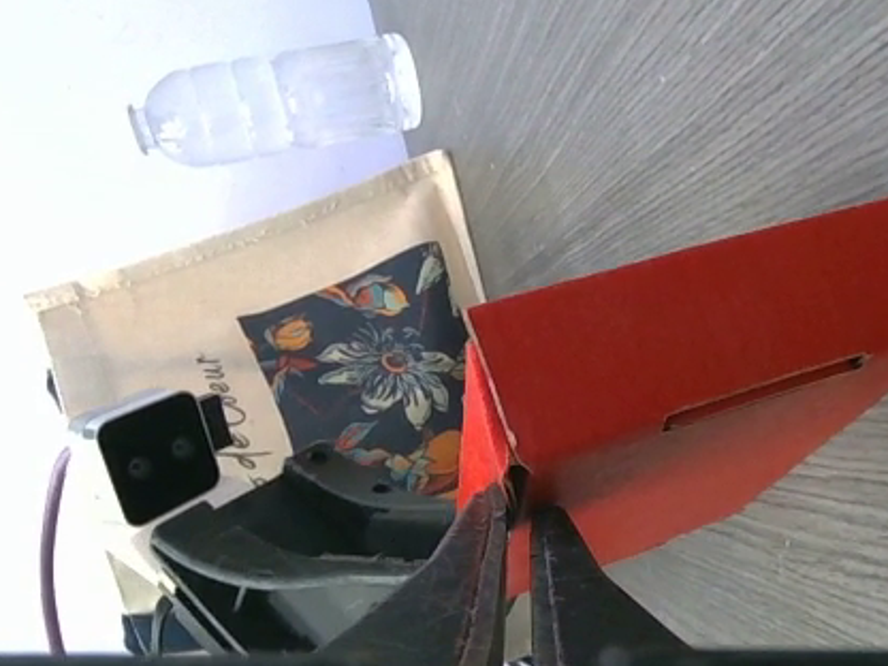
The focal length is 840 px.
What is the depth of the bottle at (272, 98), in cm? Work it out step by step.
Real span ≈ 5.7 cm
Edge pixels: (266, 58), (281, 149)
Apparent span = √((281 − 266)² + (149 − 58)²) = 92 px
Distance = focal length × real span ÷ apparent span = 840 × 5.7 ÷ 92 = 52.0 cm
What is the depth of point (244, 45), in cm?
73.2
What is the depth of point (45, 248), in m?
0.70
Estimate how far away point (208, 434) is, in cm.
32.3
